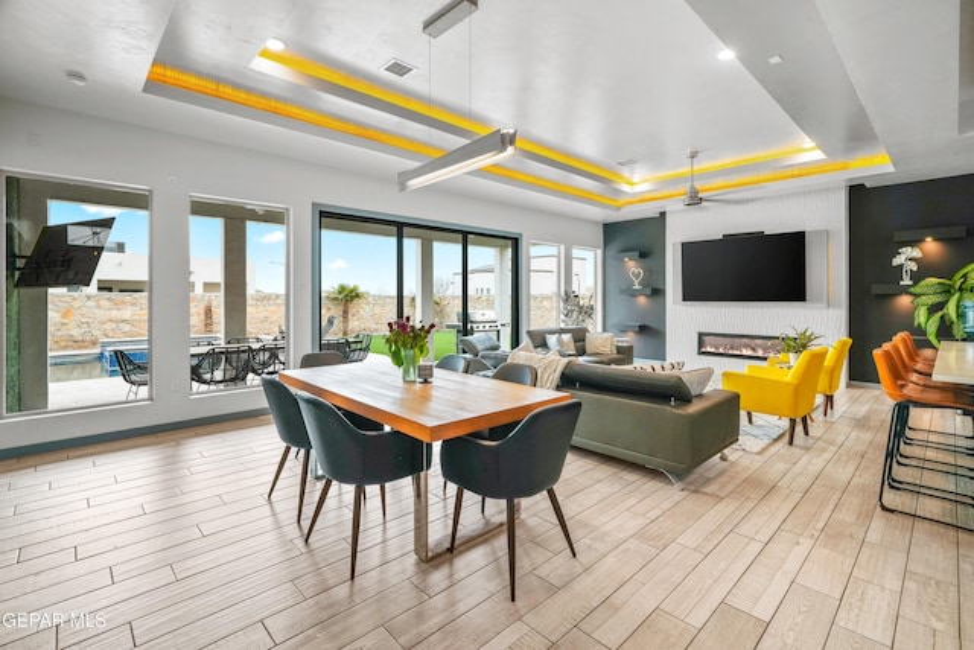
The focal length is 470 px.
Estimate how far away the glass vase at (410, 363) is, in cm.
300.8
